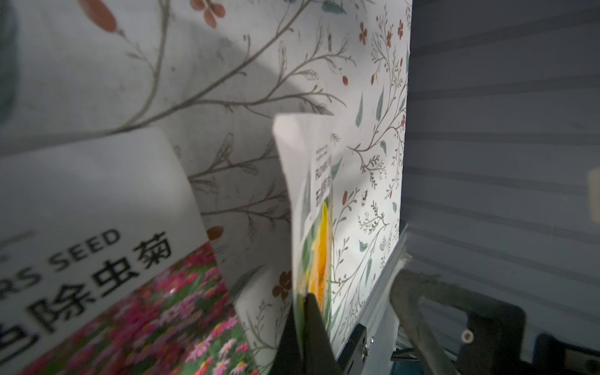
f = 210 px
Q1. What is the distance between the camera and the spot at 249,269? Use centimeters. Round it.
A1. Close to 11 cm.

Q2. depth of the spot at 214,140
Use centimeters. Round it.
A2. 8 cm from the camera.

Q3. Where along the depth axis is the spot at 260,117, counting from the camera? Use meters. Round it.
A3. That's 0.10 m.

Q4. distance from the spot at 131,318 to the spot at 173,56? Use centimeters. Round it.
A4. It comes to 8 cm.

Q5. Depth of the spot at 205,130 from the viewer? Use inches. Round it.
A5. Around 3 in.

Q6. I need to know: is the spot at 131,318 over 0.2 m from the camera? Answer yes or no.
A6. no

